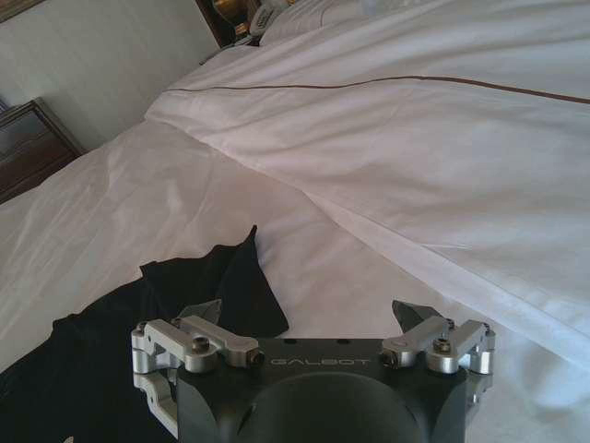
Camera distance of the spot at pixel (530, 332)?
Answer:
The depth is 238 millimetres.
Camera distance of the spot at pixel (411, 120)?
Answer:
The depth is 382 millimetres.
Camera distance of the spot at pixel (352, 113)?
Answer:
The depth is 457 millimetres.
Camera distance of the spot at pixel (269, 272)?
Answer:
The depth is 413 millimetres.
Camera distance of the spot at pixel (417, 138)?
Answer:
The depth is 366 millimetres.
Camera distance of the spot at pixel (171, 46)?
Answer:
The depth is 3180 millimetres.
